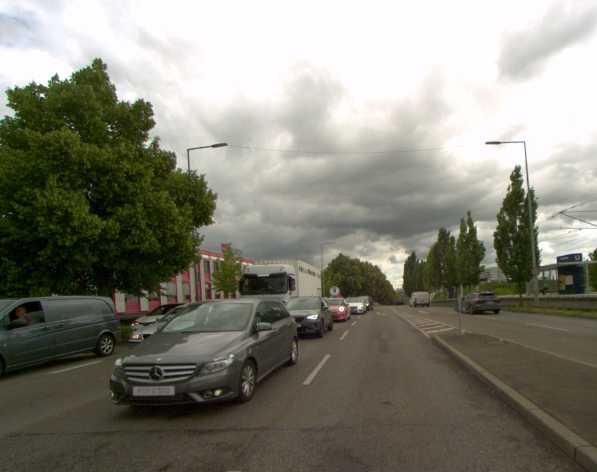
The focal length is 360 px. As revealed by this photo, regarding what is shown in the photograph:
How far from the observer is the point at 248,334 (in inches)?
232

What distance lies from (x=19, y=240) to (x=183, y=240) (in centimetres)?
527

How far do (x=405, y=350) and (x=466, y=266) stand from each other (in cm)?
2826

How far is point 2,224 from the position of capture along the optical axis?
1570 cm

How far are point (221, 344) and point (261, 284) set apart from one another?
47.9 feet

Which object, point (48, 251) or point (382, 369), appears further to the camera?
point (48, 251)

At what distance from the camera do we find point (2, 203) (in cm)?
1598

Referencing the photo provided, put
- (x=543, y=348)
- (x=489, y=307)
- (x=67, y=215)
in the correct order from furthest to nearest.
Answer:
1. (x=489, y=307)
2. (x=67, y=215)
3. (x=543, y=348)

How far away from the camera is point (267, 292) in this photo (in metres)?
18.4

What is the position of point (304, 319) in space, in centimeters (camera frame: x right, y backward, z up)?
(27, -1233, -287)

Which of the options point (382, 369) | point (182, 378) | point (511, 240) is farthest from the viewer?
point (511, 240)

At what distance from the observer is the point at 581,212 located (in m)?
22.6

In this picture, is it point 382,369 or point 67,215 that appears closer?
point 382,369

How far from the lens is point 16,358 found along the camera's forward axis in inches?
361

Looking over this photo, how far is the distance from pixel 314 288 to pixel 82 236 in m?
13.6

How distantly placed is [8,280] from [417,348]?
47.2 feet

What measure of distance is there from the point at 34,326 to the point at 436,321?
15700 mm

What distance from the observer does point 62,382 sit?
28.1 feet

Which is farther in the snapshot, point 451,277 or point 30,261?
point 451,277

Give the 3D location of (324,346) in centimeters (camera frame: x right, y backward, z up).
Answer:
(86, -1108, -350)

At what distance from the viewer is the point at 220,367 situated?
497cm

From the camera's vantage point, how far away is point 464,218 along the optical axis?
35939 mm

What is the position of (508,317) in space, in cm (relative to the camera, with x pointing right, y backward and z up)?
(1139, -1725, -429)
